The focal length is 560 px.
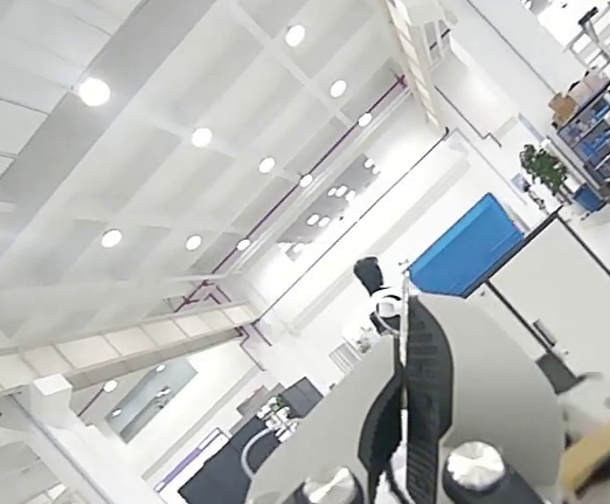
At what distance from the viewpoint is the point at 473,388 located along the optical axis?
4.01 inches

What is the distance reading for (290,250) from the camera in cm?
718.1

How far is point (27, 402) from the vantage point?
5.404m

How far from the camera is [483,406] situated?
10.0cm

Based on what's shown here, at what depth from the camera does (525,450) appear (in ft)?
0.312

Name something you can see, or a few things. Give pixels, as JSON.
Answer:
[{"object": "lock", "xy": [597, 446]}, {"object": "key", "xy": [404, 346]}]
